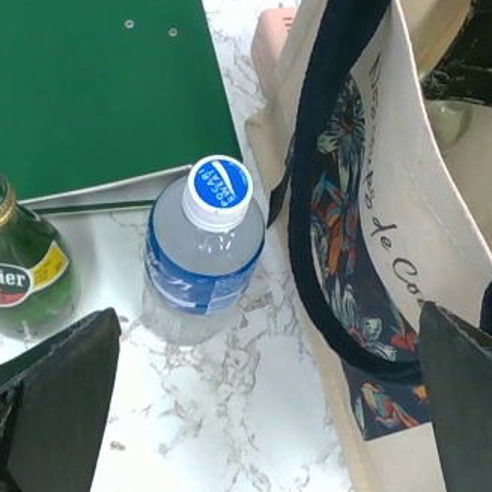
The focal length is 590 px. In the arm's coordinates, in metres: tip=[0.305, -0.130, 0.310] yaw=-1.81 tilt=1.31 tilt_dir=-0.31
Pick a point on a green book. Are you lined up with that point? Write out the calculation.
Green book: at (11, 23)
Spot straight below the gripper: (180, 446)
Offset right in the image ≈ -0.150 m
Offset up in the image ≈ 0.298 m
Image right, in the arm's axes = (cos(yaw), sin(yaw)) = (cos(-1.81), sin(-1.81)) = (-0.237, -0.972)
Image up, in the arm's axes = (-sin(yaw), cos(yaw)) = (0.972, -0.237)
Move = offset right × image right + offset up × image up = -0.150 × (-0.237, -0.972) + 0.298 × (0.972, -0.237) = (0.325, 0.075) m
New position = tip + move = (0.305, -0.130) + (0.325, 0.075) = (0.630, -0.055) m
Distance to move = √(0.325² + 0.075²) = 0.334 m
Lined up (within 0.02 m)? 0.334 ≥ 0.02, so no
